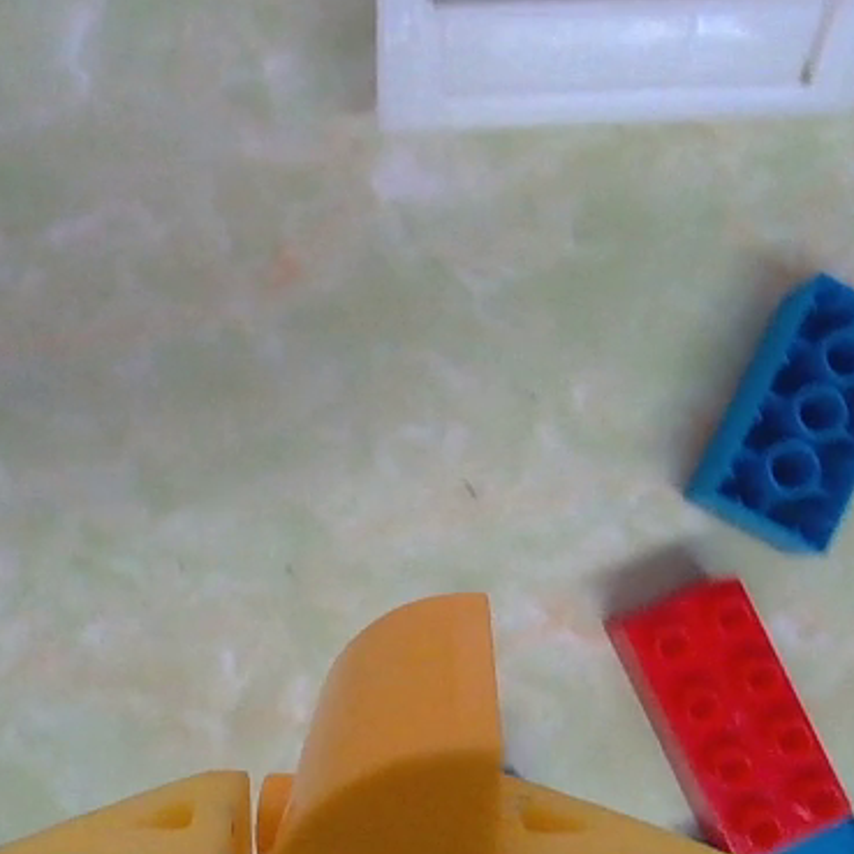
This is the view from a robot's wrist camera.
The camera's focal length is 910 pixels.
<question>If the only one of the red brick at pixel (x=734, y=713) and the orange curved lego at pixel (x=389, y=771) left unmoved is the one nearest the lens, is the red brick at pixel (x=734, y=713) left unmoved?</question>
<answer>no</answer>
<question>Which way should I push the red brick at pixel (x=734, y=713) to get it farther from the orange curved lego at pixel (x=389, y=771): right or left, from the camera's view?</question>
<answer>right</answer>
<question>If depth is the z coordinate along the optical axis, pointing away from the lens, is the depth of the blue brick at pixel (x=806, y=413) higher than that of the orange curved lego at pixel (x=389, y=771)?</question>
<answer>yes</answer>
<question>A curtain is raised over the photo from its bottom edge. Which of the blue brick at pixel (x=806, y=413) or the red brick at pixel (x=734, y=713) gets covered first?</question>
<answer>the red brick</answer>
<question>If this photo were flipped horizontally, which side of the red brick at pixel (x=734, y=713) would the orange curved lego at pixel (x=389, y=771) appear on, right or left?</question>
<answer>right</answer>
